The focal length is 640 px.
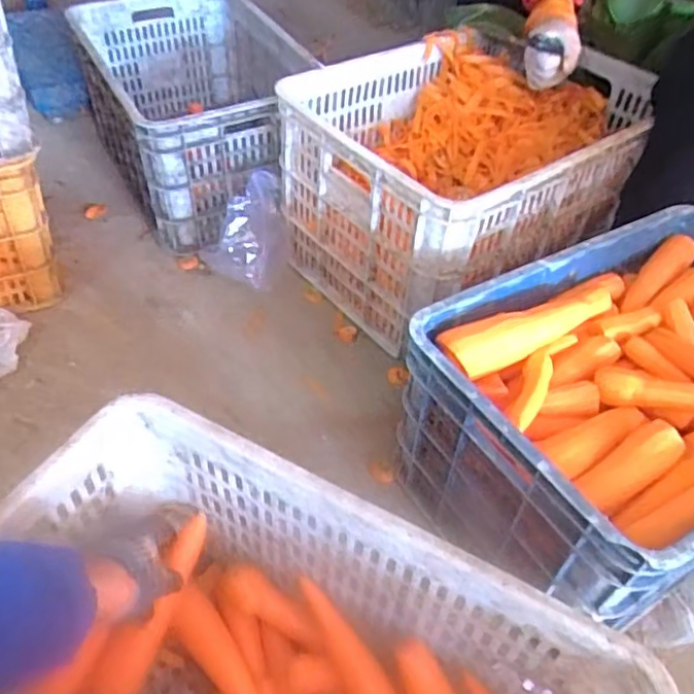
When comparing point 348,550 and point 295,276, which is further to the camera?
point 295,276

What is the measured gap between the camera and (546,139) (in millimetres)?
1167

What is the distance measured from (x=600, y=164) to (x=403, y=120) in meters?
0.382

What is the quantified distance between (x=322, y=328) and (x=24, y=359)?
18.86 inches

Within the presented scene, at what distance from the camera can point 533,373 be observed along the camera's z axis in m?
0.755

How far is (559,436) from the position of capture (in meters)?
0.700

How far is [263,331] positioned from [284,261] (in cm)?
15.4

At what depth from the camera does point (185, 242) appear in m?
1.209

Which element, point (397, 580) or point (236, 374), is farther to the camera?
point (236, 374)

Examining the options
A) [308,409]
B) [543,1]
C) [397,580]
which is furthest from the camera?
[543,1]

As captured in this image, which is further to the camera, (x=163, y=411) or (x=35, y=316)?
(x=35, y=316)

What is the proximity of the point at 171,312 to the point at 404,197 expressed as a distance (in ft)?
1.512

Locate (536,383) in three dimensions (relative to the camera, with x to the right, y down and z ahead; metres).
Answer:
(0.215, 0.041, 0.728)

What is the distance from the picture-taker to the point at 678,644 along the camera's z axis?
775 millimetres

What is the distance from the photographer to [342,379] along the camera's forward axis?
1.039 metres

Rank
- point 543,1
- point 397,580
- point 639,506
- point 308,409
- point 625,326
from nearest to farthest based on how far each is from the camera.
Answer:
point 397,580 → point 639,506 → point 625,326 → point 308,409 → point 543,1

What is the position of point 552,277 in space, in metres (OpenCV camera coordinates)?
(0.266, -0.090, 0.831)

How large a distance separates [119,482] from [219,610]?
178 millimetres

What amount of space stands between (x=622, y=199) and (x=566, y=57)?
0.269 m

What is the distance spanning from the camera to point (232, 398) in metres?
0.984

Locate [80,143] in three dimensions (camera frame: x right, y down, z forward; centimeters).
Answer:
(-61.2, -46.8, 147.7)

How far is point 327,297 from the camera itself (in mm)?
1147

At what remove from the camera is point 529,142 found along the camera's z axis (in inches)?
45.92
